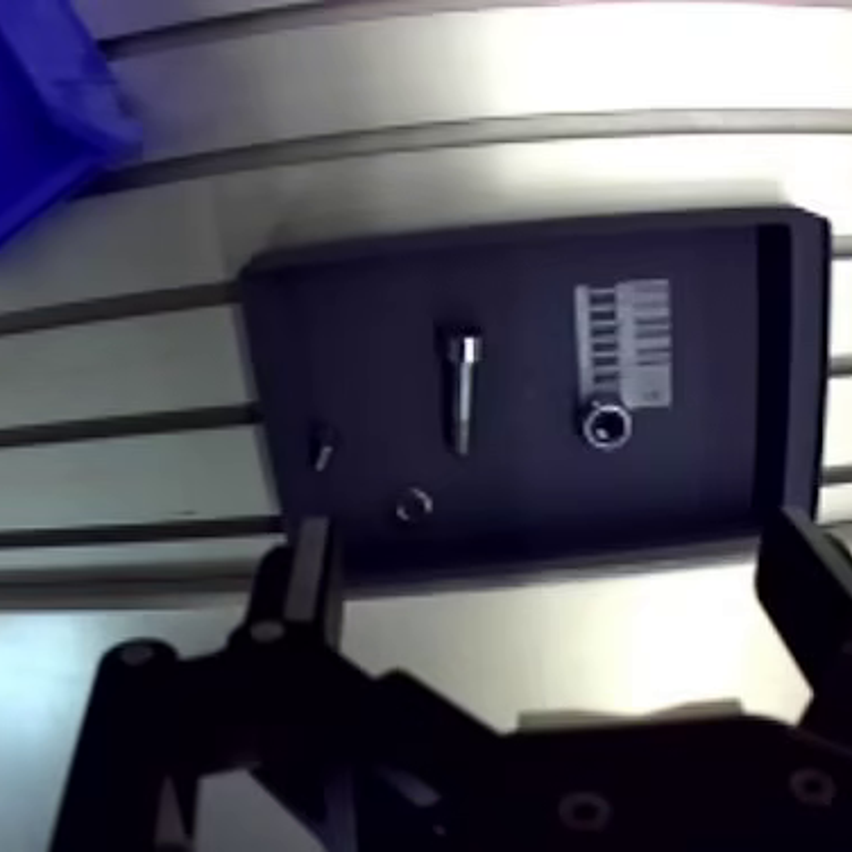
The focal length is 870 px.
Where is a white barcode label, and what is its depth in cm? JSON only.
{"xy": [619, 309], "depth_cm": 31.3}
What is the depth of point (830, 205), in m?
0.298
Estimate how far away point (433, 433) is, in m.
0.336
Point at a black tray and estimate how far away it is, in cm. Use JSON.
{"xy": [350, 307], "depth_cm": 31.8}
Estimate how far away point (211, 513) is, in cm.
35.9
